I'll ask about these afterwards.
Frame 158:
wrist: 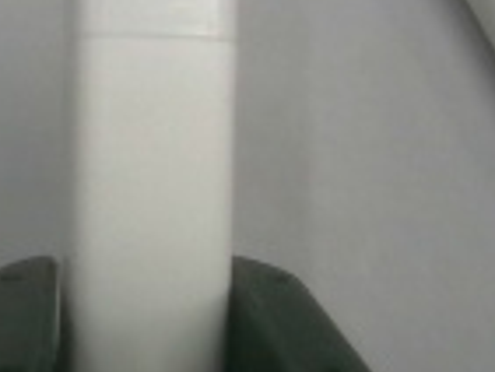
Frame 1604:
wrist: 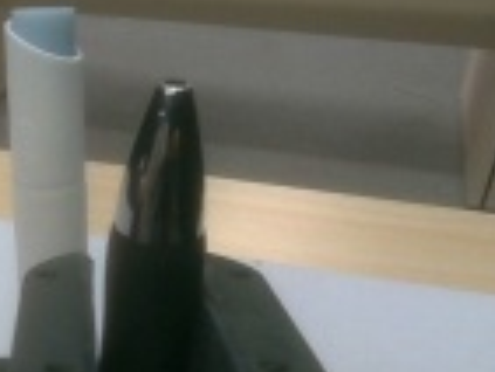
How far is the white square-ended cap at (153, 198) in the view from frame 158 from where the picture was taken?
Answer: 0.084 meters
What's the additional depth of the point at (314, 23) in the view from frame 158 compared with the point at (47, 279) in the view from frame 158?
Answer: 0.066 meters
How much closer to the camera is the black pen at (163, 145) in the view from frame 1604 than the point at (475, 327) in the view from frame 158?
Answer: 0.080 meters
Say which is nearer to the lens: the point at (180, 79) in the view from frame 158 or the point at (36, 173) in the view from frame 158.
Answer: The point at (180, 79) in the view from frame 158
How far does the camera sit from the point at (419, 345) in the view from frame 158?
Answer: 0.164 meters
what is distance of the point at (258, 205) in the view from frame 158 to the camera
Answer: 0.153 meters
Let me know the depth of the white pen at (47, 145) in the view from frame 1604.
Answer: 0.121 meters
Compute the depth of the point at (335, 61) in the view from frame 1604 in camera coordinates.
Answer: 2.325 meters
